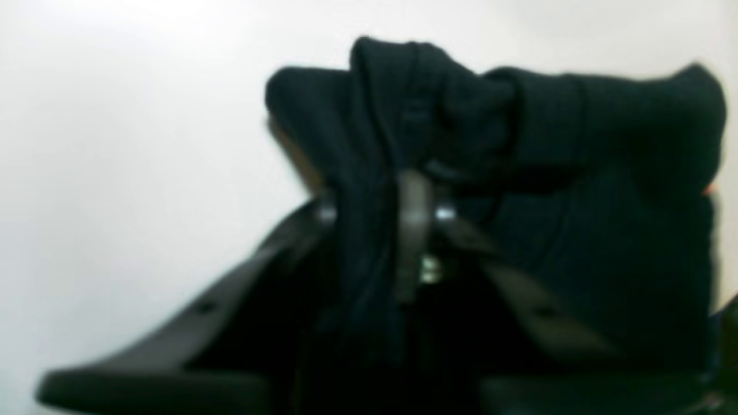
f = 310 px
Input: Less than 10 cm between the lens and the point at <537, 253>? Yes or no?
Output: no
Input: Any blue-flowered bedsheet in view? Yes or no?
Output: no
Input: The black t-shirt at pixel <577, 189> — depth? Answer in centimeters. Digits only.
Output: 15.2
